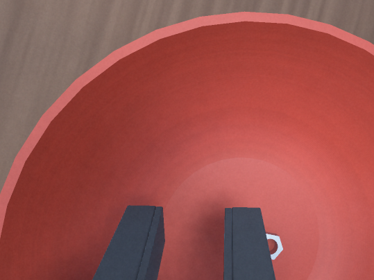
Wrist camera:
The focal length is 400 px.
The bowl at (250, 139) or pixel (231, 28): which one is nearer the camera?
pixel (231, 28)
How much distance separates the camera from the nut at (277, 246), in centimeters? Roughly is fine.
16 cm
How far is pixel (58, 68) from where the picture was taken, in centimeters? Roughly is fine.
17 cm
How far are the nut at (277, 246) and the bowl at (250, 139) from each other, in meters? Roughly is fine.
0.04 m
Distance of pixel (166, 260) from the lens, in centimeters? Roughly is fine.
16 cm
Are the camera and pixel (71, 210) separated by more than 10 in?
no
